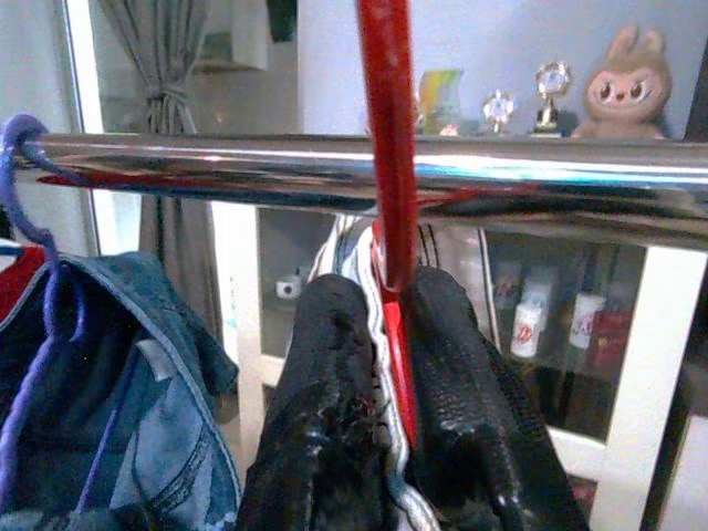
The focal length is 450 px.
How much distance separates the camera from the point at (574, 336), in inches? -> 28.4
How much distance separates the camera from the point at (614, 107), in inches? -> 29.9
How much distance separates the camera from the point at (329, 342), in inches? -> 2.8
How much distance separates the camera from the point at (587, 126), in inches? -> 30.9
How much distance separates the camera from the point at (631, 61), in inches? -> 28.7
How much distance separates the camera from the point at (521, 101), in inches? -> 31.8
